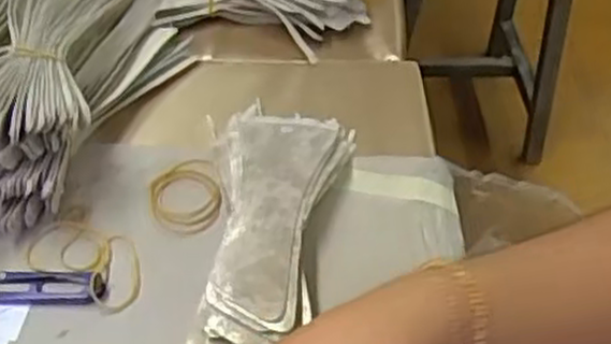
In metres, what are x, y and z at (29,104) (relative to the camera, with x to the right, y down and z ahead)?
(-0.161, -0.039, 0.473)

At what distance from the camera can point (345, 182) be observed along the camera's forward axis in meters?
0.57

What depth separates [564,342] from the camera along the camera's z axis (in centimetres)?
34.9

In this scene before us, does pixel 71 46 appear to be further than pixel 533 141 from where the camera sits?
No

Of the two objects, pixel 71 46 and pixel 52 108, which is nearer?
pixel 52 108

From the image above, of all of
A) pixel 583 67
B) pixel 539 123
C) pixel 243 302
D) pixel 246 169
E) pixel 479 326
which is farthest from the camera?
pixel 583 67

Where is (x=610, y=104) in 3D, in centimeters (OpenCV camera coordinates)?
(64.0, -14.2, 179.5)

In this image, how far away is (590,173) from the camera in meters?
1.65

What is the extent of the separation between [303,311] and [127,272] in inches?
4.39

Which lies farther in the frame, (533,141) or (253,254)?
(533,141)

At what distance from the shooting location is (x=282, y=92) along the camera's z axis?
658 mm

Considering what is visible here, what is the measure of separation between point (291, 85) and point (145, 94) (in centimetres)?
11.9

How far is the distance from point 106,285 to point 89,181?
0.294 feet

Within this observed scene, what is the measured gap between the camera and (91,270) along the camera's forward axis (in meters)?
0.49

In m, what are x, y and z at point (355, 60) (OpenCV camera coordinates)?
(0.039, -0.087, 0.651)

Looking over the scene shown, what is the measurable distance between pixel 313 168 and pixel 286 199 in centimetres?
3.6

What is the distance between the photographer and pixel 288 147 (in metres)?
0.53

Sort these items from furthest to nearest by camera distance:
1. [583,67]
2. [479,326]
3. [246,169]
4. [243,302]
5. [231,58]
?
[583,67]
[231,58]
[246,169]
[243,302]
[479,326]

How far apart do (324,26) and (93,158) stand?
223 millimetres

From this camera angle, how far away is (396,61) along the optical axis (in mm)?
656

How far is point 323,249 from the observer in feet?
1.76

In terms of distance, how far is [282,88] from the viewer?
65.4cm

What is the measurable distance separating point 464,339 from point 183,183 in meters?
0.28
